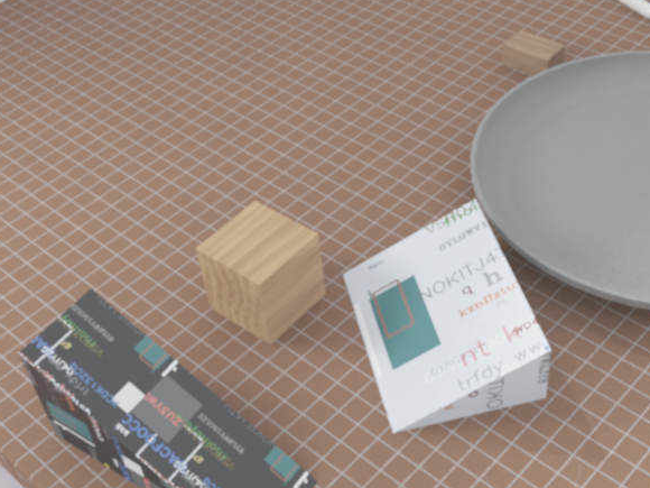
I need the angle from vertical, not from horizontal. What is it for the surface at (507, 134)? Approximately 65 deg
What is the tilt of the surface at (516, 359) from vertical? Approximately 65 deg
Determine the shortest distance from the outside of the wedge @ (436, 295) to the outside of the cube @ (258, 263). Approximately 0.013m
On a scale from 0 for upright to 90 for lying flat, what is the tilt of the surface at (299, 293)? Approximately 0 deg
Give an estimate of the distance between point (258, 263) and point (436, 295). Approximately 0.098m
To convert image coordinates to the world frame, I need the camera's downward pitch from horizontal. Approximately 43 deg
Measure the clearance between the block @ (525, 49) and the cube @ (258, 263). Approximately 0.249m
